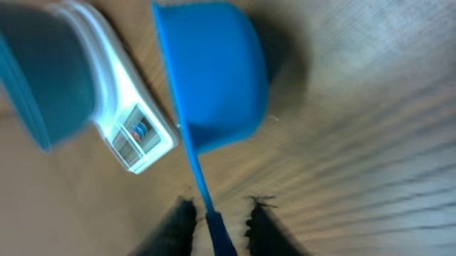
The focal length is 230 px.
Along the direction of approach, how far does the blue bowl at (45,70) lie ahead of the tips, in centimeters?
about 13.6 centimeters
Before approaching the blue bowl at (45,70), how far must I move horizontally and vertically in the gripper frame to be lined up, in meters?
left: 0.164 meters, then up: 0.032 meters
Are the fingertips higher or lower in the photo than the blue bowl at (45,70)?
lower
